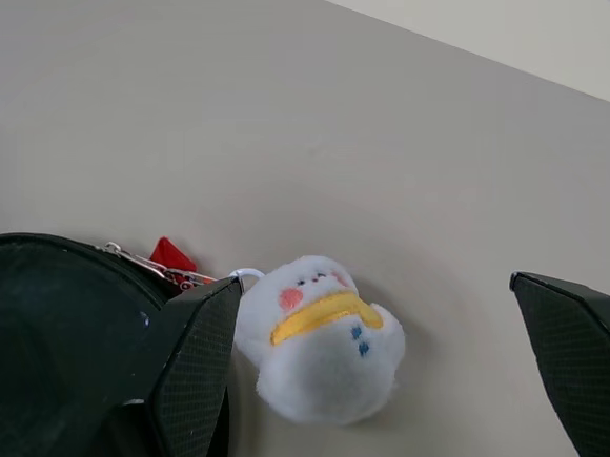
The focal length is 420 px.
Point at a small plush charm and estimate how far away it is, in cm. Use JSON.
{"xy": [318, 352], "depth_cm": 13.5}
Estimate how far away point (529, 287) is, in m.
0.099
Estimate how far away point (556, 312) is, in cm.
8.6
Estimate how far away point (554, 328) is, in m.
0.087
